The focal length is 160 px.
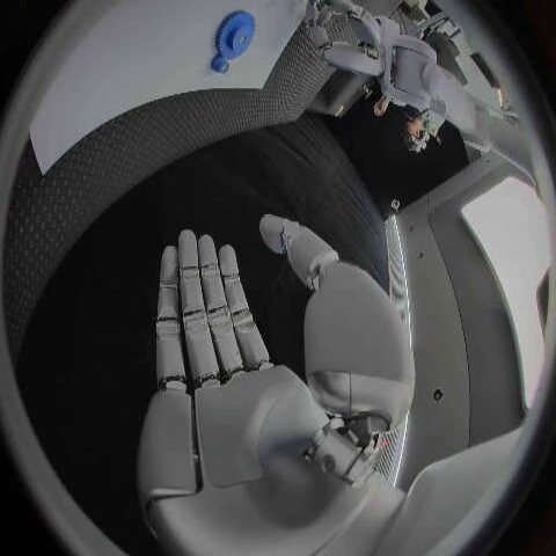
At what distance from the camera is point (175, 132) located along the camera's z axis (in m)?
0.185

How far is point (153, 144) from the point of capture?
0.163 meters

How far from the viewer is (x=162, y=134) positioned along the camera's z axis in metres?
0.166
